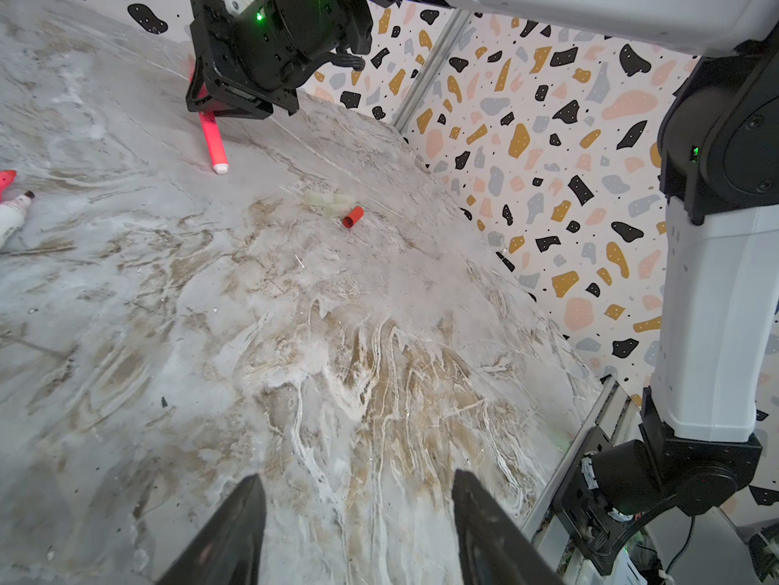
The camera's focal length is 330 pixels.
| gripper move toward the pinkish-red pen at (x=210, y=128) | 15.8 cm left / 8.9 cm up / 33.4 cm forward. |
